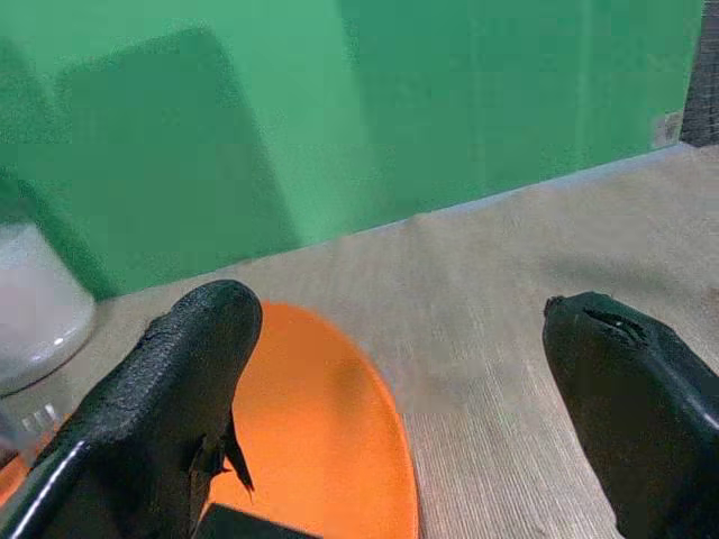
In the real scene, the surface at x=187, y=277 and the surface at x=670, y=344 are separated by 0.34 metres, point to point.
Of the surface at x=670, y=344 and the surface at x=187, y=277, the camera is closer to the surface at x=670, y=344.
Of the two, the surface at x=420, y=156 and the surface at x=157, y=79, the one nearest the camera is the surface at x=157, y=79.
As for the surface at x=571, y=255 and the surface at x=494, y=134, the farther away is the surface at x=494, y=134.
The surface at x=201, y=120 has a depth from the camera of 0.29 metres.
